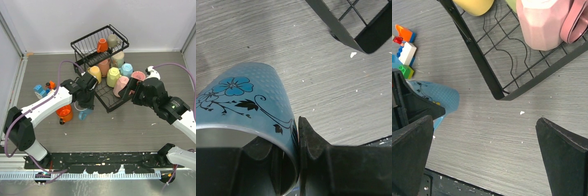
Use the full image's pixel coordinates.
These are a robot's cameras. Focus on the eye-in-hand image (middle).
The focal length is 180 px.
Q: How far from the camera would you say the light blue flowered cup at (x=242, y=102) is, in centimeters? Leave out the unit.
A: 9.3
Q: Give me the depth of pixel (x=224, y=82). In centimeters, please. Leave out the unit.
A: 11.2
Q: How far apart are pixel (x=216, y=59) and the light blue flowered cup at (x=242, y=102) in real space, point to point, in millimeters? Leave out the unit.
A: 159
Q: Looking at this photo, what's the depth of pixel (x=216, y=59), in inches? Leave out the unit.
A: 8.8
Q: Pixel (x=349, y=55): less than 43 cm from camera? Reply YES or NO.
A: YES
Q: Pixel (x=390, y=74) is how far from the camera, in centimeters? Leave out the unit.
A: 29.0
